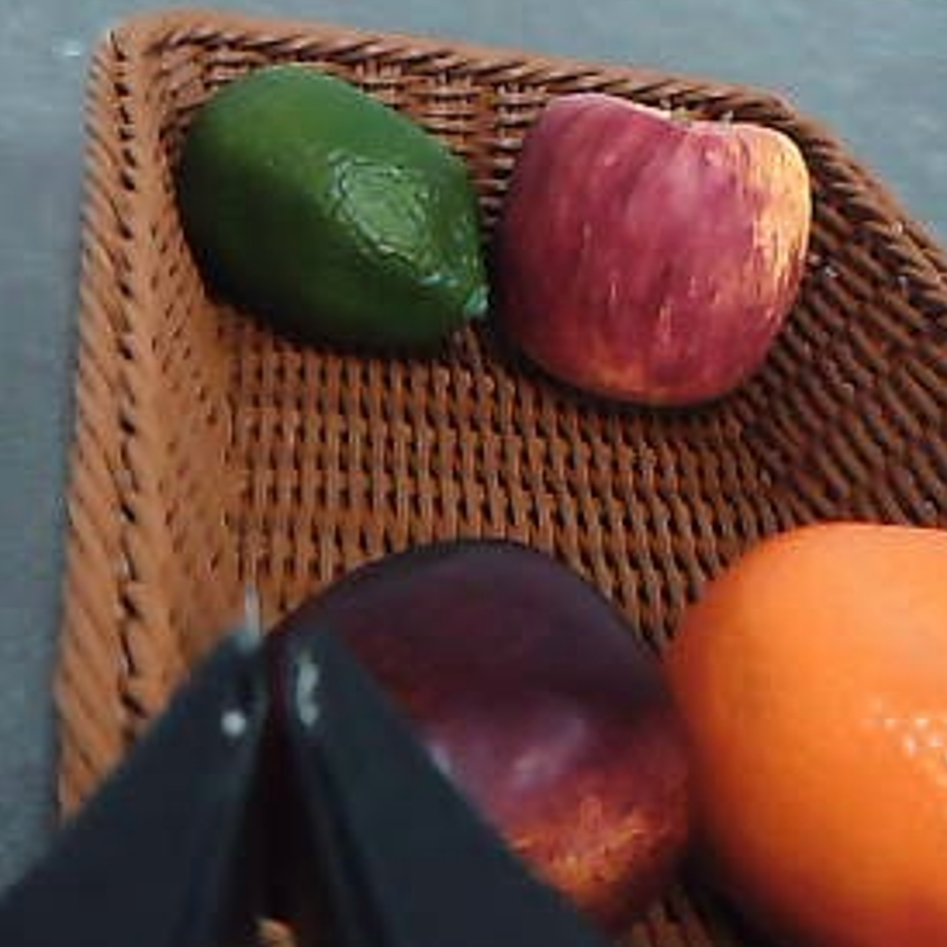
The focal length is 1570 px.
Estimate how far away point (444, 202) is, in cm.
36.1
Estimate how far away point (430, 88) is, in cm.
41.8
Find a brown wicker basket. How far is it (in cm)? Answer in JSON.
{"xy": [257, 457], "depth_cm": 33.7}
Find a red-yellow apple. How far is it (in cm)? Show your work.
Location: (648, 226)
Endpoints: (503, 226), (795, 283)
Size in the image = √((795 - 503)² + (283 - 226)²) = 298 px
Physical size ≈ 6.6 cm
Distance = focal length · physical size / size in the image = 1570 · 6.6 / 298 = 34.8 cm
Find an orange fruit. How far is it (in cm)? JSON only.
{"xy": [941, 755], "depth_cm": 21.6}
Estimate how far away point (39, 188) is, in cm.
44.8
